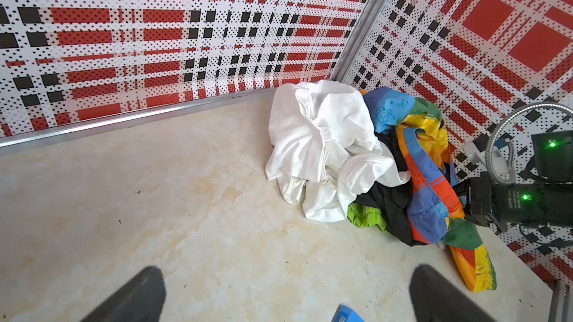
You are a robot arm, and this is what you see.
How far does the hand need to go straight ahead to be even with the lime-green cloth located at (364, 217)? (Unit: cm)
30.6
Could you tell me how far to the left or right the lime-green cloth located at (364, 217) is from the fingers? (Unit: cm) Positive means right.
15.3
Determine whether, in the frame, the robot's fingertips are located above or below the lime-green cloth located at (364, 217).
below
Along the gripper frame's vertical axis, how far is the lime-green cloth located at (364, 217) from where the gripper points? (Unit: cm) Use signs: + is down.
26.2
